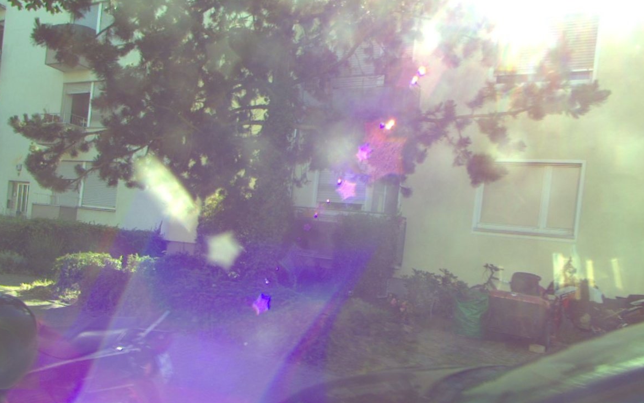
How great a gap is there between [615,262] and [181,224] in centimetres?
1233

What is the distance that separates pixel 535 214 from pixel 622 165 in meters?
1.88

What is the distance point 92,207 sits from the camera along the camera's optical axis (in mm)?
19217

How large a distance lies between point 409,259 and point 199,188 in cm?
580

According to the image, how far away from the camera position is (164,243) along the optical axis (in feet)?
56.7

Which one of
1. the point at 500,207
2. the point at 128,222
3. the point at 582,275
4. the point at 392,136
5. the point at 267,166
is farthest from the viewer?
the point at 128,222

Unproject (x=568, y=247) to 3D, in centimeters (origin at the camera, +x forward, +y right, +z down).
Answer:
(1195, 522, 98)

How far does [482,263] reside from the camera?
12.7 m

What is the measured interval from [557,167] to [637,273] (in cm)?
265

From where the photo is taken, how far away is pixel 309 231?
44.5 feet

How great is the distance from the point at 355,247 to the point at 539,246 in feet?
13.2

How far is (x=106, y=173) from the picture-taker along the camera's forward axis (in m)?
9.08

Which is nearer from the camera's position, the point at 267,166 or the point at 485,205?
the point at 267,166

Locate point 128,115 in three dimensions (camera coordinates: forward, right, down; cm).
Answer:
(892, -320, -136)

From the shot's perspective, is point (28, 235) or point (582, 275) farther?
point (28, 235)

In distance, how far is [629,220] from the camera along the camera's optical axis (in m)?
11.5

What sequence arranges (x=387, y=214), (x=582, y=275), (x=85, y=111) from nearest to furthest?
(x=582, y=275) < (x=387, y=214) < (x=85, y=111)

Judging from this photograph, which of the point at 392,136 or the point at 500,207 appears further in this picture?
the point at 500,207

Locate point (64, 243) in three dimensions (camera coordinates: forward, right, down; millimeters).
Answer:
(13825, -6779, 1060)

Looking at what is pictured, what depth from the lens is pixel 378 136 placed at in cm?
793

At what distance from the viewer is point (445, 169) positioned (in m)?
13.4

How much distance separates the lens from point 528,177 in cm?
1266

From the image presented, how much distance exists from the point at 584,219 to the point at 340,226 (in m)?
5.14
